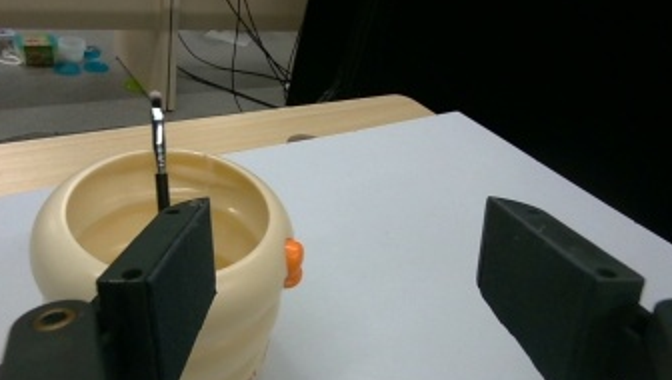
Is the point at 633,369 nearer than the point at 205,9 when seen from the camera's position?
Yes

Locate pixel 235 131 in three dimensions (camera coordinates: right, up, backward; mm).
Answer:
(-108, 63, -460)

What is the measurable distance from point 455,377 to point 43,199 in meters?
0.296

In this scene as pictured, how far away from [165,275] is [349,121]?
1.599 feet

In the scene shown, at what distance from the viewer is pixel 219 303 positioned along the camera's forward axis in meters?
0.150

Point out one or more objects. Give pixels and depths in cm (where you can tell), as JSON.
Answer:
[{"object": "brush", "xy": [159, 153]}, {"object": "cup", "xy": [247, 317], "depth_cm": 16.3}, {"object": "orange knob", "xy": [291, 261], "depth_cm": 17.7}]

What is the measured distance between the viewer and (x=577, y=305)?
7.2cm

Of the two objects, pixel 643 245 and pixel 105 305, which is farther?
pixel 643 245

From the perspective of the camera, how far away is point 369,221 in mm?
363

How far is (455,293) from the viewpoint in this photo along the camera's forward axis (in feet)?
1.055

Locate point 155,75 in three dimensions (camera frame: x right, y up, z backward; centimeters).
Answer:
(-68.6, 43.6, -161.3)

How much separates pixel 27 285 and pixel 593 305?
273mm

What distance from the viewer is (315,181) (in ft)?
1.280

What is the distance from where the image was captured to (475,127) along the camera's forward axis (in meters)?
0.577

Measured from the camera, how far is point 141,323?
0.218 feet

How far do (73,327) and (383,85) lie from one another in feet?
4.569

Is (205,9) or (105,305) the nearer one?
(105,305)

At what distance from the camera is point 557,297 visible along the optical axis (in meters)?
0.078
